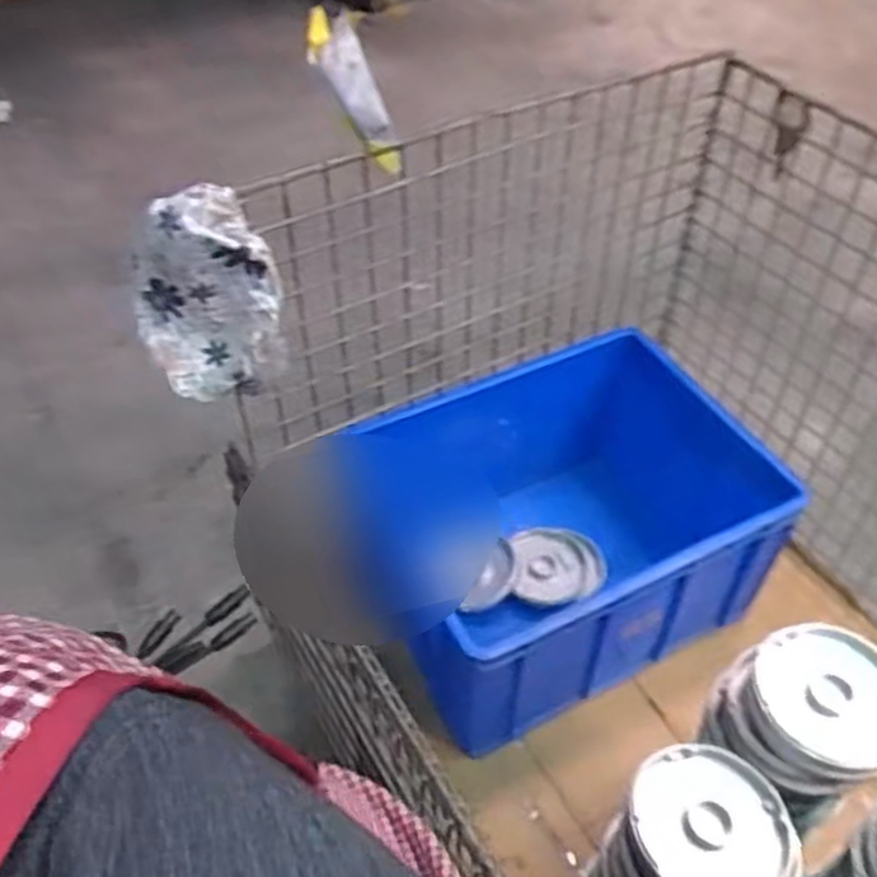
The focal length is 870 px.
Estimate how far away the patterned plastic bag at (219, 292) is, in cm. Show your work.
Edge pixels: (208, 183), (208, 403)
Physical span ≈ 24.6 cm
Apparent span = 403 - 183 = 220 px
Distance = focal length * physical span / apparent span = 870 * 24.6 / 220 = 97.3 cm
